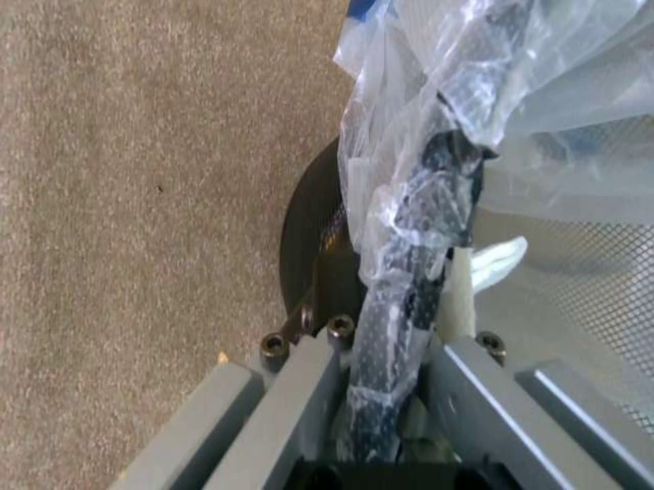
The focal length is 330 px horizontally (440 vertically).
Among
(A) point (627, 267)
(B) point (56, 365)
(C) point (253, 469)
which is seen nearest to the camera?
(C) point (253, 469)

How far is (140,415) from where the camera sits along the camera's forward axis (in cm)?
30.0

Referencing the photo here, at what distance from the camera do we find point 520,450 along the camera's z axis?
0.07 metres

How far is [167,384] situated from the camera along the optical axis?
309mm

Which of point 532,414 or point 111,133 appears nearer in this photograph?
point 532,414

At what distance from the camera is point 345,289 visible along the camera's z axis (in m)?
0.13

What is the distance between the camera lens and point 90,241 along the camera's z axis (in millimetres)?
278

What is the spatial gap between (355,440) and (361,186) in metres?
0.07

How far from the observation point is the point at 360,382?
9.3 centimetres

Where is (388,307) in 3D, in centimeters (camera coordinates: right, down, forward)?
(1.7, 1.3, 9.2)

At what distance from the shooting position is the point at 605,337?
211 millimetres

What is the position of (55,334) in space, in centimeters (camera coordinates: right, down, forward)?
(-22.4, 5.4, 27.0)

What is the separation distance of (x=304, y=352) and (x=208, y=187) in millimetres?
257

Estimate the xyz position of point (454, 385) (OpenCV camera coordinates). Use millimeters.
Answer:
(33, 27, 85)

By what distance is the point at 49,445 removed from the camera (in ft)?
0.89

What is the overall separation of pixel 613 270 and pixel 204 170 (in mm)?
322

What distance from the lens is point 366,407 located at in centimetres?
9.2

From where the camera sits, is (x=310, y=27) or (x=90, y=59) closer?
(x=90, y=59)

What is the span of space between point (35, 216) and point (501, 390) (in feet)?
1.09

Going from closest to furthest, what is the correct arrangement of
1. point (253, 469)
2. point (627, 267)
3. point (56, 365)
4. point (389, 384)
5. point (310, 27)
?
point (253, 469) → point (389, 384) → point (627, 267) → point (56, 365) → point (310, 27)

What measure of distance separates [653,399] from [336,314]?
209 millimetres

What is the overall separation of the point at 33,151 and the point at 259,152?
18.2 centimetres
